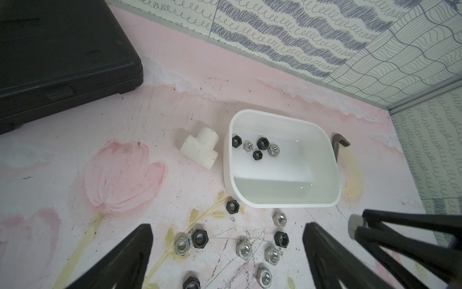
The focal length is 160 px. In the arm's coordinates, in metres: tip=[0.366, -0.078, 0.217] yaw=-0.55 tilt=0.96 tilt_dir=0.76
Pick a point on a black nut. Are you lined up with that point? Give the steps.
Black nut: at (199, 242)
Going straight down, the gripper lands at: (187, 227)
Offset right in the image ≈ 0.021 m
Offset up in the image ≈ -0.020 m
Image right, in the arm's axes = (cos(yaw), sin(yaw)) = (cos(-0.55), sin(-0.55)) = (0.853, -0.523)
Image up, in the arm's axes = (-sin(yaw), cos(yaw)) = (0.523, 0.853)
Move = offset right × image right + offset up × image up = 0.021 × (0.853, -0.523) + (-0.020) × (0.523, 0.853) = (0.007, -0.028) m
Target = tip + move = (0.366, -0.078) + (0.007, -0.028) = (0.373, -0.106) m
Distance to move = √(0.007² + (-0.028)²) = 0.029 m
Lined up (within 0.02 m)? 0.029 ≥ 0.02, so no
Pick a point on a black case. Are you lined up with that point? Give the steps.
Black case: at (69, 59)
Going straight down, the gripper lands at: (187, 227)
Offset right in the image ≈ -0.195 m
Offset up in the image ≈ 0.202 m
Image right, in the arm's axes = (cos(yaw), sin(yaw)) = (cos(-0.55), sin(-0.55)) = (0.853, -0.523)
Image up, in the arm's axes = (-sin(yaw), cos(yaw)) = (0.523, 0.853)
Move = offset right × image right + offset up × image up = -0.195 × (0.853, -0.523) + 0.202 × (0.523, 0.853) = (-0.061, 0.274) m
Target = tip + move = (0.366, -0.078) + (-0.061, 0.274) = (0.305, 0.196) m
Distance to move = √((-0.061)² + 0.274²) = 0.281 m
Lined up (within 0.02 m)? 0.281 ≥ 0.02, so no
